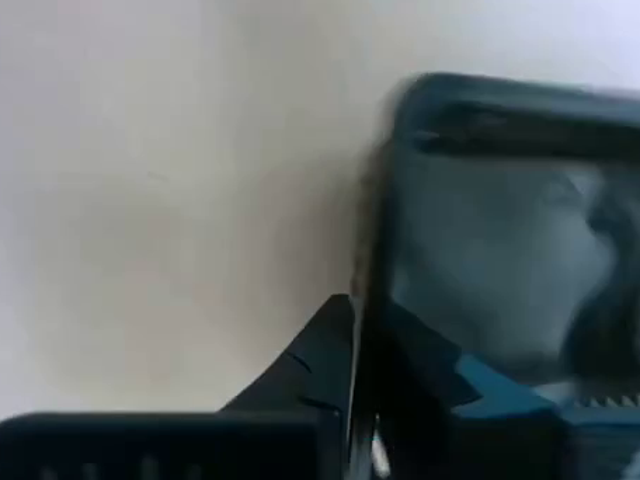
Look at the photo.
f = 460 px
The spot at (372, 341) appears at a camera distance of 9.2 cm.
The range from the camera to the spot at (66, 25) is 10.9 cm.
The range from the camera to the spot at (254, 136) is 12.3 cm.
Measured from the camera, the spot at (45, 208) is 11.9 cm away.
The real-world distance between the spot at (372, 341) and the spot at (437, 174) is approximately 5.8 cm.
